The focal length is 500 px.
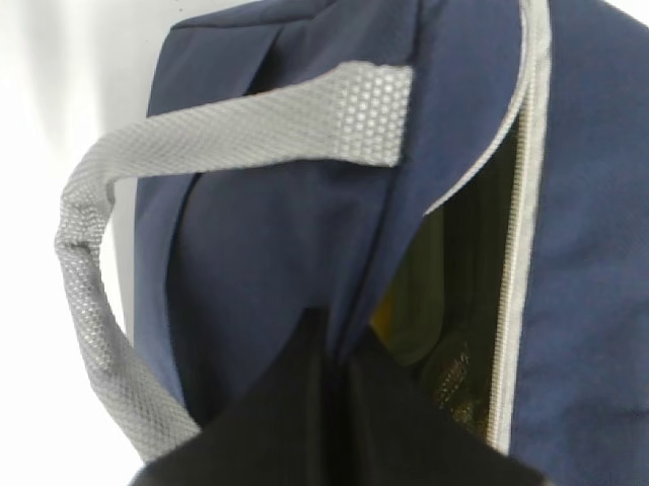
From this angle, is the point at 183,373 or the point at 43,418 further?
the point at 43,418

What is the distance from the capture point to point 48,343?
0.285 meters

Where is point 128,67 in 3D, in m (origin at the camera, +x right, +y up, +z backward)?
(-0.110, 0.090, -0.282)

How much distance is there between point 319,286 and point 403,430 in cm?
4.0

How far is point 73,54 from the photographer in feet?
0.888

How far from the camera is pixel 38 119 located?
26.9 centimetres

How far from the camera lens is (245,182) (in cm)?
11.6

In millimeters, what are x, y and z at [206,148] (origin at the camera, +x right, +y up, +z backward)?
(-24, 16, -100)

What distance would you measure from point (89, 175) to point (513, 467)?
9.6 cm

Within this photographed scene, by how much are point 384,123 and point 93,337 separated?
80mm

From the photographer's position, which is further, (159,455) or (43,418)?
(43,418)

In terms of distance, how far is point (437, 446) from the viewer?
0.214ft

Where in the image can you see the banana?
(390,309)

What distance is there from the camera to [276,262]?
113 mm

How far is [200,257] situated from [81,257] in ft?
0.089

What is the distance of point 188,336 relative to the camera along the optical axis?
0.437ft

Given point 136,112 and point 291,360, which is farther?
point 136,112

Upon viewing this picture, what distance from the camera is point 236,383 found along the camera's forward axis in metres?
0.124
